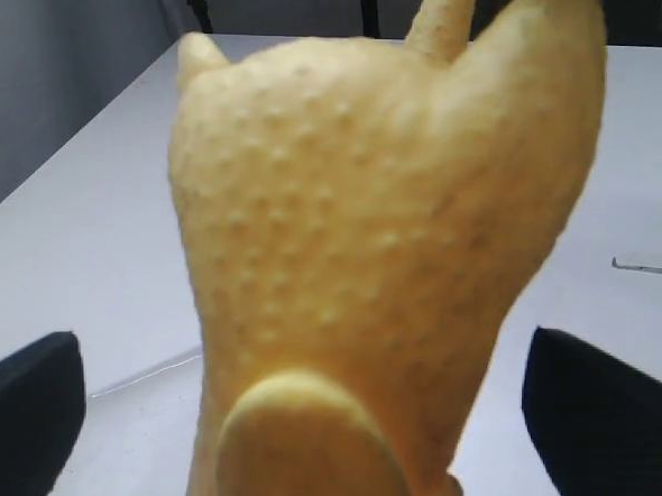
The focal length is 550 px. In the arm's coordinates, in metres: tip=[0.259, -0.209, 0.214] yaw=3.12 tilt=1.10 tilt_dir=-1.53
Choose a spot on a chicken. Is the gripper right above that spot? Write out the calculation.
Chicken: pixel (374, 191)
Spot straight below the gripper: (308, 391)
Gap right in the image ≈ 0.016 m
Gap up in the image ≈ 0.002 m
Image right, in the arm's axes = (cos(yaw), sin(yaw)) = (cos(3.12), sin(3.12)) = (-1.000, 0.022)
Image up, in the arm's axes = (-sin(yaw), cos(yaw)) = (-0.022, -1.000)
Move = gap right × image right + gap up × image up = 0.016 × (-1.000, 0.022) + 0.002 × (-0.022, -1.000) = (-0.016, -0.002) m
New position = tip + move = (0.259, -0.209) + (-0.016, -0.002) = (0.243, -0.211) m
Distance to move = √((-0.016)² + (-0.002)²) = 0.016 m
Lined up (within 0.02 m)? 0.016 < 0.02, so yes
